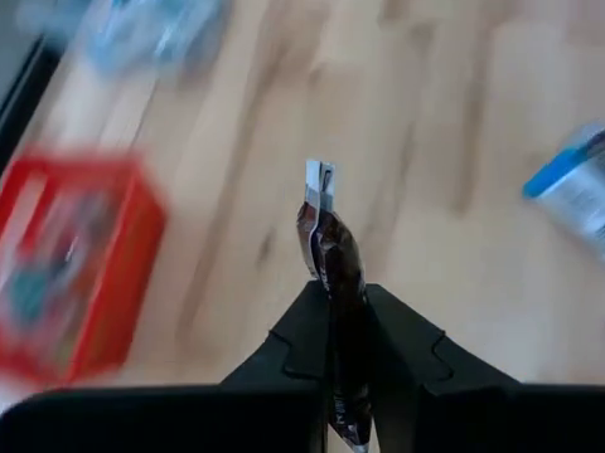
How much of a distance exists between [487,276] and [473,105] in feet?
0.394

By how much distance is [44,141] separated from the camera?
14.89 inches

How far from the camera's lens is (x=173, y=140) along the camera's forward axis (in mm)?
337

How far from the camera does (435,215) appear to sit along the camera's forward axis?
0.258 m

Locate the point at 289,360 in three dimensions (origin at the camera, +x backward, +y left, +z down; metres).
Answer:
(-0.065, 0.002, 0.021)

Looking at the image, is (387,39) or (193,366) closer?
(193,366)

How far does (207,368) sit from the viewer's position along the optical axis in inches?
10.32

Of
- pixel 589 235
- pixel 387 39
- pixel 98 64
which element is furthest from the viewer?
pixel 98 64

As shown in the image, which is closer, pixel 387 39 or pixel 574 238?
pixel 574 238

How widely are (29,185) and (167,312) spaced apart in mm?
141

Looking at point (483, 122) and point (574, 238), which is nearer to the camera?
point (574, 238)

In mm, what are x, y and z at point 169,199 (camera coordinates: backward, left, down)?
(-318, 103, -21)

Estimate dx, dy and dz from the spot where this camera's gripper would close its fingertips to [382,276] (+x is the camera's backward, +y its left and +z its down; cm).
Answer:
(-14.4, -3.8, 1.1)

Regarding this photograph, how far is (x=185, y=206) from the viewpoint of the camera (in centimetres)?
31.0

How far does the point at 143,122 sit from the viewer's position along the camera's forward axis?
1.159 feet

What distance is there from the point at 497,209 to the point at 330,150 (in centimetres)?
11.8

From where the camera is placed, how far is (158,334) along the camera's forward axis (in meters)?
0.280

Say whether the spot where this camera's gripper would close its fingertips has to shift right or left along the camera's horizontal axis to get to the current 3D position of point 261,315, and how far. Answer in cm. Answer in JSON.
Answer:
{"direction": "left", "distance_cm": 3.8}

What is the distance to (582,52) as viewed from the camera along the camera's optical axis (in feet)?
0.886

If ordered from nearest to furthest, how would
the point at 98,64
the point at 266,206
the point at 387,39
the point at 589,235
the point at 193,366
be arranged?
1. the point at 589,235
2. the point at 193,366
3. the point at 266,206
4. the point at 387,39
5. the point at 98,64

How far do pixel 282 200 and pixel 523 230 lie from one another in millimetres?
156

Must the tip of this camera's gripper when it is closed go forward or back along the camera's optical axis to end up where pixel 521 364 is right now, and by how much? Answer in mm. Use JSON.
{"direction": "forward", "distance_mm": 108}

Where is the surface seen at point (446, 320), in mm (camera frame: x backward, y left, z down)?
(-235, -84, 55)

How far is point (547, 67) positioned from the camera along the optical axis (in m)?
0.273

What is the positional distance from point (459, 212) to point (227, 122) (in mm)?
190

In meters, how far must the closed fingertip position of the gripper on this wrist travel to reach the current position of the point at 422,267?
0.153

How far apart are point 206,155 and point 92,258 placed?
0.112 metres
